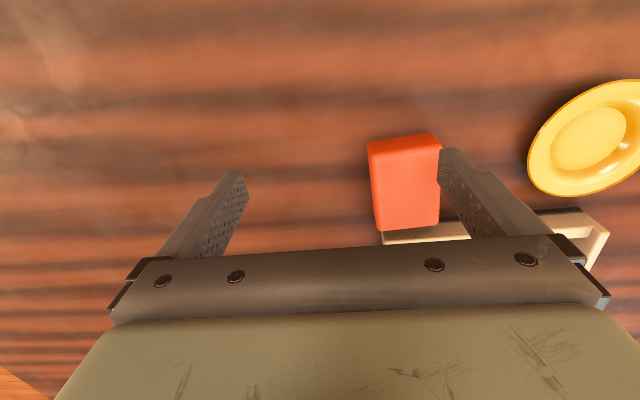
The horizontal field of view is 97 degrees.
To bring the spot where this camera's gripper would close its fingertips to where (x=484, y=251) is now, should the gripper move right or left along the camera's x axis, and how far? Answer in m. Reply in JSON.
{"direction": "right", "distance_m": 0.030}

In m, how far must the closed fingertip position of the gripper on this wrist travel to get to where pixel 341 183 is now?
0.08

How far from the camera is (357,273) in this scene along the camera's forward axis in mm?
70

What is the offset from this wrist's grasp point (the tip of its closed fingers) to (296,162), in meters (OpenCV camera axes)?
(-0.030, -0.017, 0.071)

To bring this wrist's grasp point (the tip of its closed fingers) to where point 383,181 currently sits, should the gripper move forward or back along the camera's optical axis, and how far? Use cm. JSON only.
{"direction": "forward", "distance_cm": 4.5}

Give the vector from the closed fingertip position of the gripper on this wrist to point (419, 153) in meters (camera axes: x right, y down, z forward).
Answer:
(0.058, -0.018, 0.032)

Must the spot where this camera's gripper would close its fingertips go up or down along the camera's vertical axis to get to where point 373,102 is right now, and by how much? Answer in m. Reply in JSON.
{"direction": "up", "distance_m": 0.056}

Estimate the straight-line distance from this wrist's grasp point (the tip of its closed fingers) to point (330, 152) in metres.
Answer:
0.07

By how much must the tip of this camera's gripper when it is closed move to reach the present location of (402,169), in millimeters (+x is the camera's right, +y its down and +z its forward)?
(49, -7, 39)

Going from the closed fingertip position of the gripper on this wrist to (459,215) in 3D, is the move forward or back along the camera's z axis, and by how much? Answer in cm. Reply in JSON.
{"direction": "back", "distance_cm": 3.4}

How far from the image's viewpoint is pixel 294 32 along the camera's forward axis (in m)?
0.18

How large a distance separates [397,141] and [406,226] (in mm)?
70

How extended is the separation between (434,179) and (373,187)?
0.04 metres

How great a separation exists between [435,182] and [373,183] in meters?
0.04

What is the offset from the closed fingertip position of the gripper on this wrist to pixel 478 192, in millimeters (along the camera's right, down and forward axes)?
(53, 11, -50)

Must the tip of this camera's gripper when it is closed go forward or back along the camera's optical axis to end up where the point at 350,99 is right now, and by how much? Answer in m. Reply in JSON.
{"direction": "forward", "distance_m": 0.041}

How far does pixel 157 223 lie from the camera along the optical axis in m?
0.28

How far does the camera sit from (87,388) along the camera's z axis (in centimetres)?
5.4

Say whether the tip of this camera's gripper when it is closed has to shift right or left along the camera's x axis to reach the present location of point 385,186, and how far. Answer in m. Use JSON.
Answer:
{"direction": "right", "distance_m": 0.038}

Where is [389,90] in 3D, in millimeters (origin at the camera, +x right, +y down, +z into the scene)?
(49, -77, 199)
